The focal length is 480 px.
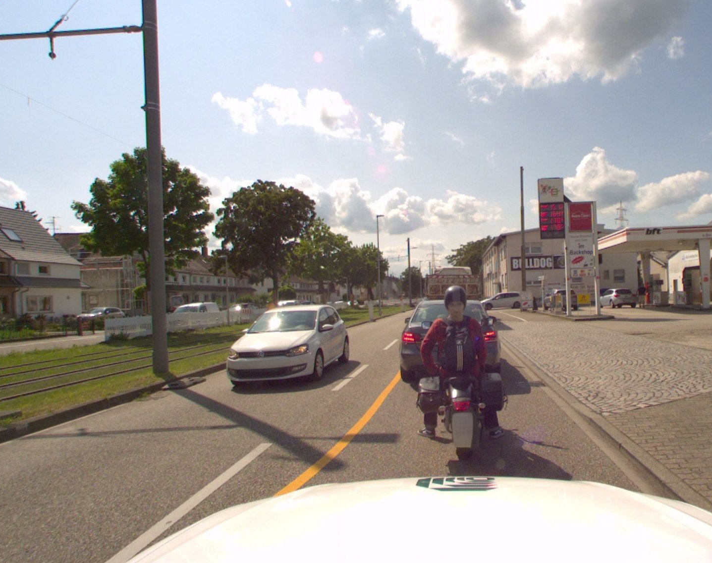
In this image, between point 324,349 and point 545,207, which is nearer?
point 324,349

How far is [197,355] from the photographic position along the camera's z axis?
16.0m

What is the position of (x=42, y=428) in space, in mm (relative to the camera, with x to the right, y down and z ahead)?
(-4120, 1986, 7449)

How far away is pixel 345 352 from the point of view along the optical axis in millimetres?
11745

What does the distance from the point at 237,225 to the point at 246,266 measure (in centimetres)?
460

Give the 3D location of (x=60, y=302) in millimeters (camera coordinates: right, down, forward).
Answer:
(-24254, 1857, 46518)

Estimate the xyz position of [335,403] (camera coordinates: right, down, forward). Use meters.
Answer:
(-0.24, 1.76, 7.20)

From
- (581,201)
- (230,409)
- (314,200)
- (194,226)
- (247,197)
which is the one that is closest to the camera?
(230,409)

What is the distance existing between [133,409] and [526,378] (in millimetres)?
6475

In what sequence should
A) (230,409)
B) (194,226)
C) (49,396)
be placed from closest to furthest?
1. (230,409)
2. (49,396)
3. (194,226)

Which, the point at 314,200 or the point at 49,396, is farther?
the point at 314,200

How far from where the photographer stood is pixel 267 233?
40.7m

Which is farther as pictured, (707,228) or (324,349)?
(707,228)

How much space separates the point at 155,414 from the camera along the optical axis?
7.61 meters

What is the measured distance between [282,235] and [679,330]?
31.8m

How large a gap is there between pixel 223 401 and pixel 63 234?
5833 cm

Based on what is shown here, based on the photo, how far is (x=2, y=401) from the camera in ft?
31.3

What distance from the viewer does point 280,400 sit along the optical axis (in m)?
7.70

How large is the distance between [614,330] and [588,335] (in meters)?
1.90

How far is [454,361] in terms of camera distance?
4542 mm

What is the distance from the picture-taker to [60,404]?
8412 mm

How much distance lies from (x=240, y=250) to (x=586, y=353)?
36.5m

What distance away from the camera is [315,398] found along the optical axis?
7.62 meters
